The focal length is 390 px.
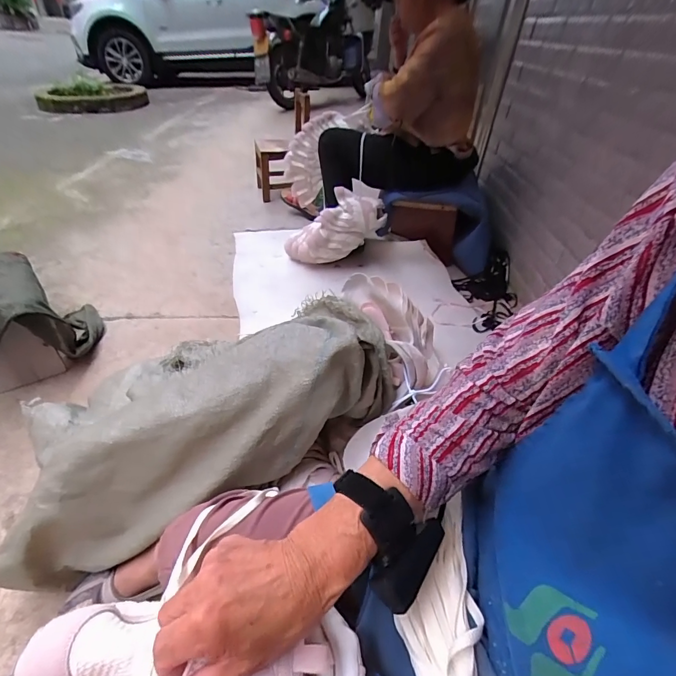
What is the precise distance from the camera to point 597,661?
0.200 metres

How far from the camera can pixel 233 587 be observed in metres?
0.249

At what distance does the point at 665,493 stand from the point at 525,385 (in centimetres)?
11.3

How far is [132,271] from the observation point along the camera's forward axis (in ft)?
5.712

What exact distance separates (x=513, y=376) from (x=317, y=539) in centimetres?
18.7

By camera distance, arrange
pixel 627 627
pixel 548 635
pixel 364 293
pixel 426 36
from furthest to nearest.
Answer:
pixel 426 36 → pixel 364 293 → pixel 548 635 → pixel 627 627

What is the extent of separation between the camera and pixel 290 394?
58.5 centimetres

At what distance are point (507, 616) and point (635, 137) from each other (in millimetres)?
1119

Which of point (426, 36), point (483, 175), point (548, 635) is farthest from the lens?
point (483, 175)

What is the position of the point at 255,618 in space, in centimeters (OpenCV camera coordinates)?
(-5.1, 17.3, 24.1)

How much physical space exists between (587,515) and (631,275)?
14.2 cm

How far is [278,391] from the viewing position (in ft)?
1.960

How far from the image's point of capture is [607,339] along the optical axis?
0.230m

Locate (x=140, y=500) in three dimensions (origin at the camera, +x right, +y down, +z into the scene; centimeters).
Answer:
(-32.0, 26.4, 63.5)

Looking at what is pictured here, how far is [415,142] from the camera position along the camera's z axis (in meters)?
1.381

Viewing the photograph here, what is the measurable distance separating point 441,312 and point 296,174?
3.069 ft

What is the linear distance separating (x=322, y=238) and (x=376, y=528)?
1292 mm

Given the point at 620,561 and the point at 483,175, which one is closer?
the point at 620,561

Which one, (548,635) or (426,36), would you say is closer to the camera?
(548,635)

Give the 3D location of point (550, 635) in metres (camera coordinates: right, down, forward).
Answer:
(0.123, 0.172, 0.227)

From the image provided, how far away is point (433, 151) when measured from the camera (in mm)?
1371

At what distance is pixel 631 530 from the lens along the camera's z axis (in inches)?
7.94

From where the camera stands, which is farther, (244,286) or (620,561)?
(244,286)
